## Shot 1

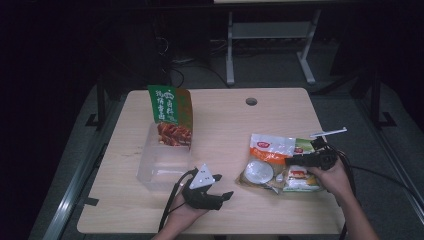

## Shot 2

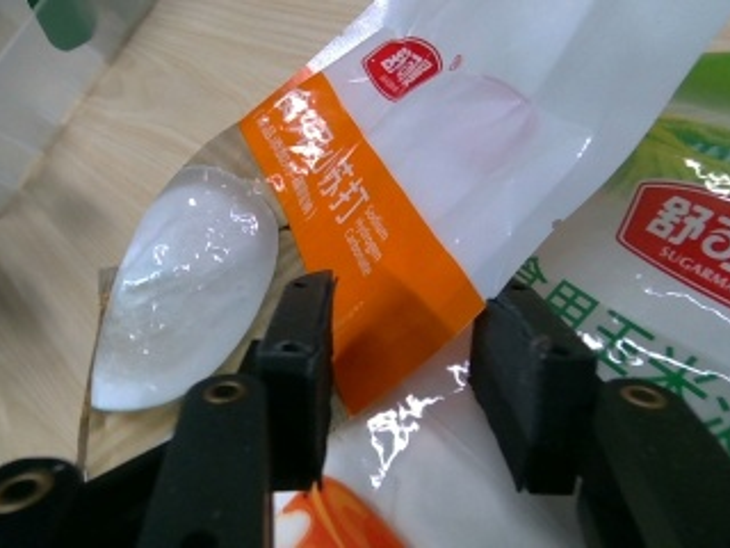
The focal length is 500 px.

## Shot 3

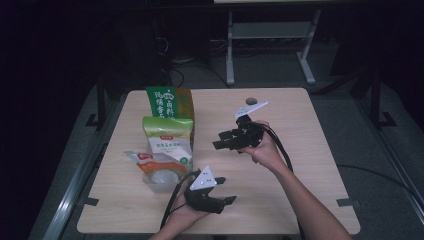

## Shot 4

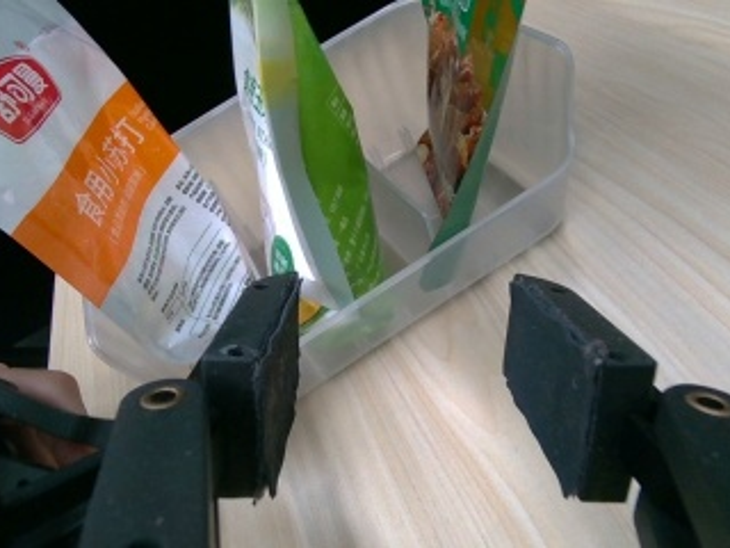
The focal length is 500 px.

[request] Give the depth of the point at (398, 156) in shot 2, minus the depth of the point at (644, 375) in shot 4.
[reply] 7 cm.
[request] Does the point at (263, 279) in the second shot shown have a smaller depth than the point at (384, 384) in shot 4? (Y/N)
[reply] Y.
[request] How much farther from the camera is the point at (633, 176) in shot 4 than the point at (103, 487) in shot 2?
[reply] 22 cm.
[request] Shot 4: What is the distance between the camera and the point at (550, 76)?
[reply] 23 cm.
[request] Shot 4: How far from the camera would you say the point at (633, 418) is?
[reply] 7 cm.
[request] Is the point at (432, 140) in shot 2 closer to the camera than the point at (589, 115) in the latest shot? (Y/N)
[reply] Y.
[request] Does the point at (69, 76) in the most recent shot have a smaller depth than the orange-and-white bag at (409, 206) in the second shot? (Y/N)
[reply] N.
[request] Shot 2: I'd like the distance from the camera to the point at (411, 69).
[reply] 16 cm.
